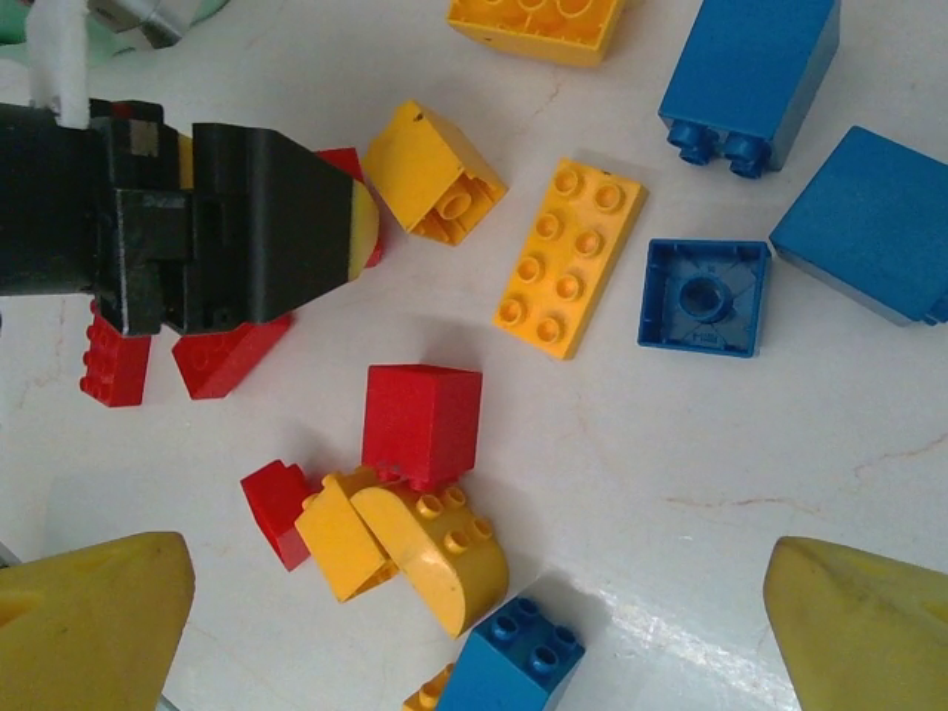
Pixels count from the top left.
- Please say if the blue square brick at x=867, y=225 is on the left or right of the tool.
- Right.
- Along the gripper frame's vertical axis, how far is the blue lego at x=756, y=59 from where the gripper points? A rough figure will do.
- The gripper's vertical error to the blue lego at x=756, y=59, expressed in its own frame, is 7 centimeters up.
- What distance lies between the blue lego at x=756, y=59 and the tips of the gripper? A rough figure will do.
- The gap is 14 centimeters.
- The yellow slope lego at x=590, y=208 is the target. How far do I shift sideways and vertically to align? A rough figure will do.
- The move is 4 centimeters to the right and 3 centimeters up.
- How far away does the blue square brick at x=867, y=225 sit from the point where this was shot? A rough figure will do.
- Depth: 14 centimeters.
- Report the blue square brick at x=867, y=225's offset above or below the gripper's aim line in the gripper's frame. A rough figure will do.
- Nudge it 4 centimeters up.
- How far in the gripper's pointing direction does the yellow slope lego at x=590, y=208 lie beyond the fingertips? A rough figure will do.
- 13 centimeters ahead.
